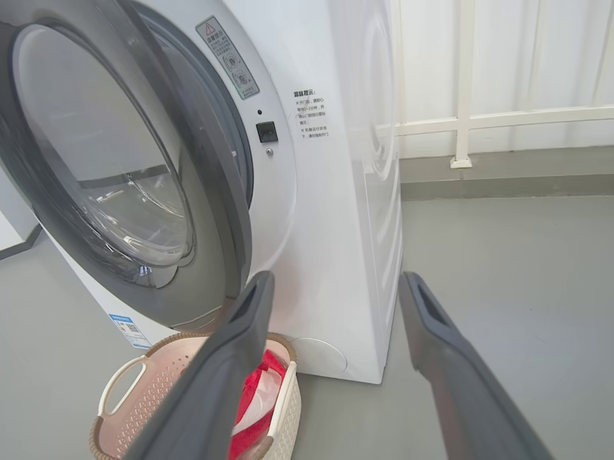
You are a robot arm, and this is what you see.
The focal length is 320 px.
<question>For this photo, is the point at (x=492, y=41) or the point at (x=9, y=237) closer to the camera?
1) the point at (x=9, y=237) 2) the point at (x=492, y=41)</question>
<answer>2</answer>
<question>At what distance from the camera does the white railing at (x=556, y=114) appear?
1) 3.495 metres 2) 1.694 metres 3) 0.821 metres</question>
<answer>3</answer>
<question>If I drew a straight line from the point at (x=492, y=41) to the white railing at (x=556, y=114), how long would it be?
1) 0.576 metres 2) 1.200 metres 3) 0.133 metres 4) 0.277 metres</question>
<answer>4</answer>
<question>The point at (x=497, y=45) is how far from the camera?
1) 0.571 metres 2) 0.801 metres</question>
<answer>2</answer>
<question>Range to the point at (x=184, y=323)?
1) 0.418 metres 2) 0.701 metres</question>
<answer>1</answer>
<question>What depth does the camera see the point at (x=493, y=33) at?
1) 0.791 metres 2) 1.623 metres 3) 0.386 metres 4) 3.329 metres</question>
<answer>1</answer>
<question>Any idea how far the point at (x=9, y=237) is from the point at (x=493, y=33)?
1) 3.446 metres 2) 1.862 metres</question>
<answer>2</answer>
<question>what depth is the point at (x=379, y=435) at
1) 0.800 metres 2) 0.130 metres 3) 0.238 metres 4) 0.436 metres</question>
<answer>4</answer>
